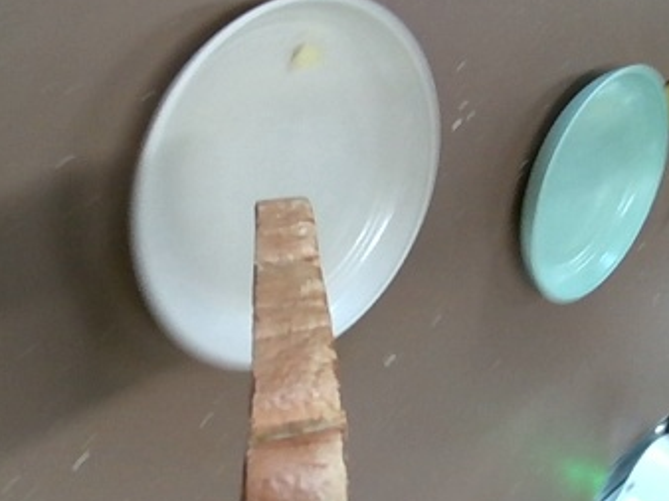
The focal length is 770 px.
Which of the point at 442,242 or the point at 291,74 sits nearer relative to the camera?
the point at 291,74

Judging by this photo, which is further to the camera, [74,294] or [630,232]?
[630,232]

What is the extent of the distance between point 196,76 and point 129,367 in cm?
15.2

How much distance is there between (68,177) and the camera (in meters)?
0.336

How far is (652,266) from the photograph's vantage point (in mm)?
820

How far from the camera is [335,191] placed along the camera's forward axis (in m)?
0.438

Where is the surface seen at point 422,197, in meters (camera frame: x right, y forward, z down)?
(0.053, 0.466, -0.032)

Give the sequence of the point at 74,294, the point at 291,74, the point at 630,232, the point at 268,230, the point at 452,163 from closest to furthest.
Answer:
the point at 268,230
the point at 74,294
the point at 291,74
the point at 452,163
the point at 630,232

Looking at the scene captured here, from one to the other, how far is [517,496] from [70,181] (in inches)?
24.44

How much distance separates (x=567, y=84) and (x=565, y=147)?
48 mm

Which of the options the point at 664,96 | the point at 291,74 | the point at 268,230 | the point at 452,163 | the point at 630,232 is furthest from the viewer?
the point at 630,232

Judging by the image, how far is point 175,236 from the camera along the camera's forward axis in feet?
1.210

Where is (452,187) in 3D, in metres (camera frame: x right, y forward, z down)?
(0.081, 0.528, -0.043)

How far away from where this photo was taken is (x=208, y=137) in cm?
36.6

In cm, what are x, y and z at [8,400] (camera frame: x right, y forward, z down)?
(-15.0, 35.2, 6.9)

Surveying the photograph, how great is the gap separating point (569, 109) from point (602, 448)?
51.7cm

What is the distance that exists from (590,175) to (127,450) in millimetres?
436

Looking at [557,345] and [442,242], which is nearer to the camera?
[442,242]

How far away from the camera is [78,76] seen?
0.324 metres

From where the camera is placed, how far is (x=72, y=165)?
13.20 inches

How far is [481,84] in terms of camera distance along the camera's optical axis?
20.13 inches

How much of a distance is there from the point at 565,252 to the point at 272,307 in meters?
0.517

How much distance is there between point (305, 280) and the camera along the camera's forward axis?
19.2 cm
